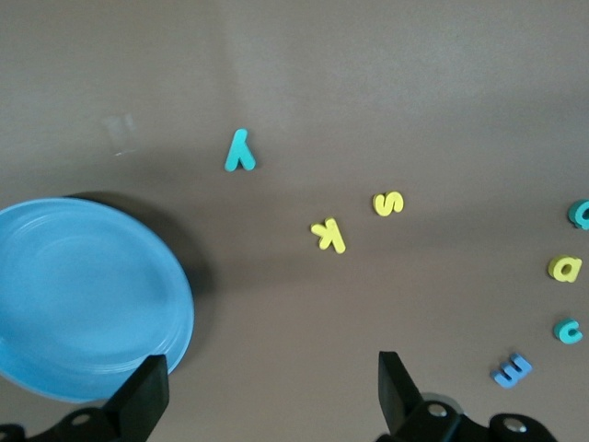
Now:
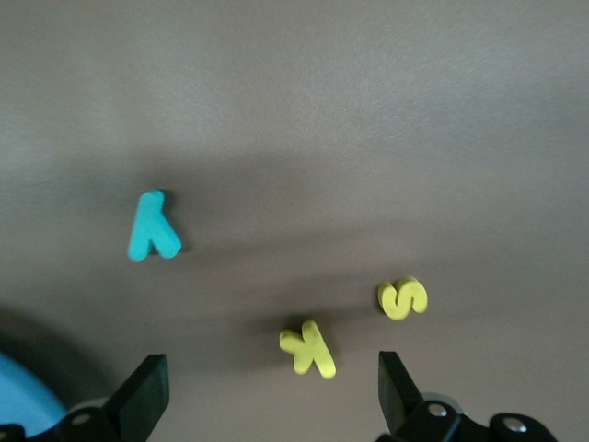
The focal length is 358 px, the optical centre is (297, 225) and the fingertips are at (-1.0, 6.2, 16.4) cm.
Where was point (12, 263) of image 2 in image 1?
[152, 170]
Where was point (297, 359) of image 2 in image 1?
[321, 240]
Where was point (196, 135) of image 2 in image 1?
[268, 96]
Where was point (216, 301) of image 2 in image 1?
[274, 199]
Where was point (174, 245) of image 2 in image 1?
[252, 162]
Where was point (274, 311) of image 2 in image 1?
[309, 208]
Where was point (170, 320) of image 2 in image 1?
[245, 210]
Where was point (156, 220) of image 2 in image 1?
[243, 146]
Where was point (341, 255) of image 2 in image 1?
[352, 174]
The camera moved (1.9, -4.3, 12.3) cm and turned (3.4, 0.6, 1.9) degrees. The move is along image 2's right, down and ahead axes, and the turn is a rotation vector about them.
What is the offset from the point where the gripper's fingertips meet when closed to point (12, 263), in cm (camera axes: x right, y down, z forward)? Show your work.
Match in image 1: (152, 170)
Lens distortion: small
Without the rotation = (152, 170) rotated by (-3.4, -0.6, -1.9) degrees = (147, 196)
Parallax in x = 147 − 12 = 135 px
Pixels from centre = 147 − 297 = -150 px
Depth = (focal length × move right − pixels from centre × move ahead) ÷ parallax = (358 × 1.9 − (-150) × 12.3) ÷ 135 = (680.2 − (-1845)) ÷ 135 = 2525.2 ÷ 135 = 18.7 cm
Right of the camera ≈ -15.1 cm
Down from the camera ≈ 2.1 cm
Offset = (right, down, depth) − fingertips = (-15.1, 2.1, 18.7) − (-1.0, 6.2, 16.4) = (-14.1, -4.1, 2.3) cm
Between the fingers? no
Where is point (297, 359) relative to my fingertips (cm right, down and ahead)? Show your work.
Match in image 1: (321, 240)
Lens distortion: small
Without the rotation = (321, 240) rotated by (-3.4, -0.6, -1.9) degrees = (318, 261)
Parallax in y = 261 − 359 = -98 px
Pixels from centre = 261 − 225 = 36 px
Depth = (focal length × move down − pixels from centre × move ahead) ÷ parallax = (358 × (-4.3) − 36 × 12.3) ÷ (-98) = (-1539.4 − 442.8) ÷ (-98) = -1982.2 ÷ (-98) = 20.2 cm
Right of the camera = (x − centre x) × depth ÷ focal length = (297 − 297) × 20.2 ÷ 358 = 0.0 cm
Down from the camera = (y − centre y) × depth ÷ focal length = (359 − 225) × 20.2 ÷ 358 = 7.6 cm
Offset = (right, down, depth) − fingertips = (0.0, 7.6, 20.2) − (-1.0, 6.2, 16.4) = (1.0, 1.4, 3.8) cm
Between the fingers? no
